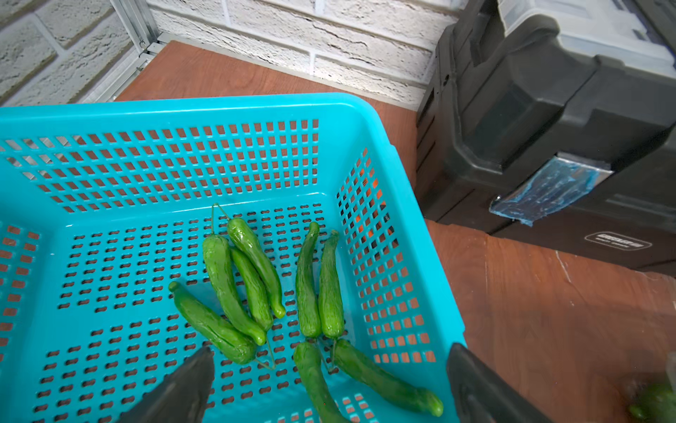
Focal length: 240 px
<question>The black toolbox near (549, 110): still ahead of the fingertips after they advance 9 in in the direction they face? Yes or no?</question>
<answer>No.</answer>
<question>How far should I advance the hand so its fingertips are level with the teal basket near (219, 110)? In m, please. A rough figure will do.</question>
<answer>0.15 m more.</answer>
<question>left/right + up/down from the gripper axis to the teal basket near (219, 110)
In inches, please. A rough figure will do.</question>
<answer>Aligning the claw with the teal basket near (219, 110) in the gripper frame takes 4 in to the left and 3 in up.</answer>
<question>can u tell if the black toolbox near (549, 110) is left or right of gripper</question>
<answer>From what I can see, right.</answer>
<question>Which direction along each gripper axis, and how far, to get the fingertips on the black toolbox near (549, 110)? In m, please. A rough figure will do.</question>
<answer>It's 0.14 m to the right, 0.08 m up and 0.10 m forward in the gripper's frame.</answer>
